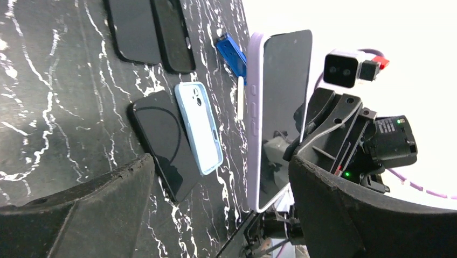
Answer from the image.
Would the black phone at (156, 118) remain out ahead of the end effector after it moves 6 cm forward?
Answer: Yes
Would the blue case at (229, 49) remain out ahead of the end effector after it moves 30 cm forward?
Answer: Yes
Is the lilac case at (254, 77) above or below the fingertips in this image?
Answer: Above
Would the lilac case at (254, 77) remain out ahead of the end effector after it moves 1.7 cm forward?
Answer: Yes
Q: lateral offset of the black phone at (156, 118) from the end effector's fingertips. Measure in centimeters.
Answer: Left: 8.5 cm
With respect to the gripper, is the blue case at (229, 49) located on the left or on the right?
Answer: Right
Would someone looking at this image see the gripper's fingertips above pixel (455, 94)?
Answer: No
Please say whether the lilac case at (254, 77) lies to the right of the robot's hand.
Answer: Yes
